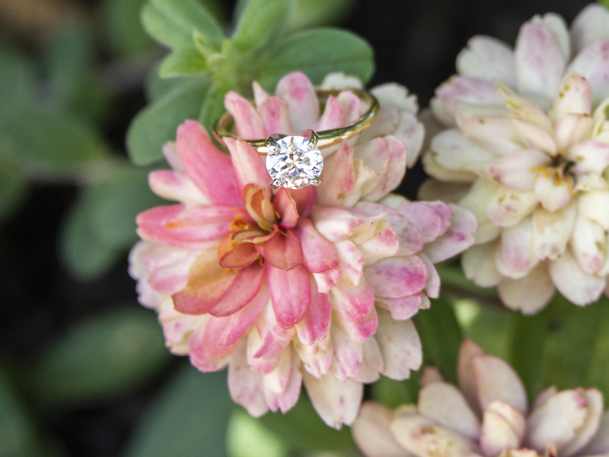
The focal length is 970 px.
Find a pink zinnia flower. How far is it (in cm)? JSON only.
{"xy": [296, 255], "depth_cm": 11.4}
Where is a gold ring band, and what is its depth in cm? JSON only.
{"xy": [321, 136], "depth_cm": 11.6}
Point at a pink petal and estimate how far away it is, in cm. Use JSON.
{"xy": [186, 224], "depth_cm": 11.7}
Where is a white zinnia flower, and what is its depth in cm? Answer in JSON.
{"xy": [563, 161], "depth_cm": 12.6}
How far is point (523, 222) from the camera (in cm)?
12.6
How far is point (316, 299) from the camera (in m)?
0.115
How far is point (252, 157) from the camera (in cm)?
11.4
